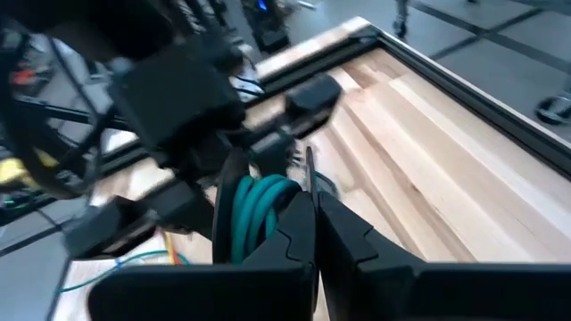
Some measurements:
If you stretched a string from the spot at [539, 115] straight to the spot at [445, 38], how long would it be (m)?

approx. 0.91 m

am i right that the spot at [502, 111] is further from camera than the spot at [445, 38]
Reply YES or NO.

NO

What's the camera depth reading for the spot at [517, 19] (m)?

approx. 1.79 m

Is the spot at [381, 141] more than 0.3 m from where the picture was taken? Reply YES or NO.

YES

From the camera's viewpoint, is the spot at [539, 115] closer in than the spot at [376, 247]? Reply YES or NO.

NO

